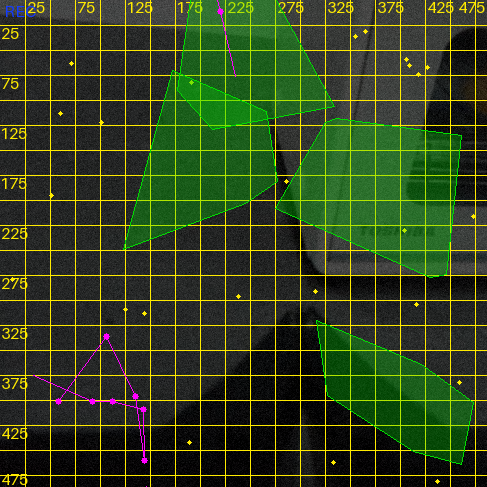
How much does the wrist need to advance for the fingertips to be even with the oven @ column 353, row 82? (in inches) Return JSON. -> {"estimate_in": 5.1}
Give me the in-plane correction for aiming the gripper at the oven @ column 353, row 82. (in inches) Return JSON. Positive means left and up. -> {"left_in": -0.8, "up_in": 1.7}
